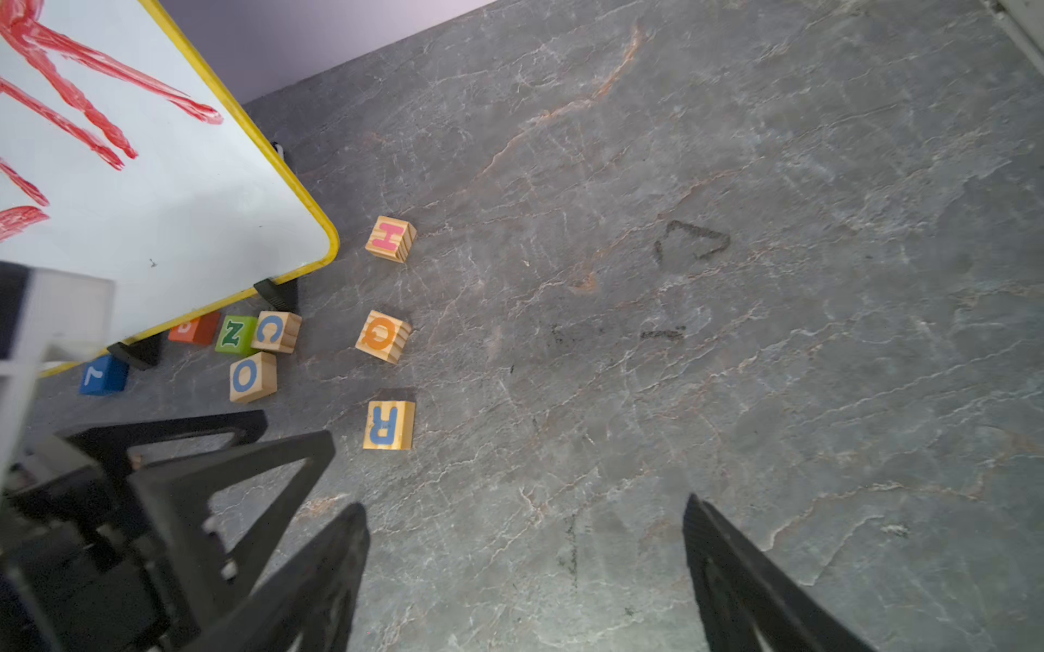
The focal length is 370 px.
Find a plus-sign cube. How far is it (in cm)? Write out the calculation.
Pixel: (393, 236)
Opposite edges: (373, 230), (410, 247)
Span in pixels = sqrt((410 - 373)**2 + (247 - 230)**2) = 41 px
Actual span ~ 3.4 cm
Distance from the camera = focal length * actual span / span in pixels = 370 * 3.4 / 41 = 30.7 cm
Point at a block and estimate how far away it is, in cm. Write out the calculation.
Pixel: (389, 422)
Opposite edges: (367, 423), (413, 427)
Span in pixels = sqrt((413 - 367)**2 + (427 - 423)**2) = 46 px
Actual span ~ 3.2 cm
Distance from the camera = focal length * actual span / span in pixels = 370 * 3.2 / 46 = 25.7 cm
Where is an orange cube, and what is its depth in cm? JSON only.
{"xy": [197, 331], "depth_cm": 31.4}
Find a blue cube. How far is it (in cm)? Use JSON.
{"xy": [103, 381], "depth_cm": 32.0}
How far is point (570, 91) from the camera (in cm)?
31.5
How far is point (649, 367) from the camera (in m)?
0.24
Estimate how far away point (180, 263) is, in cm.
27.8
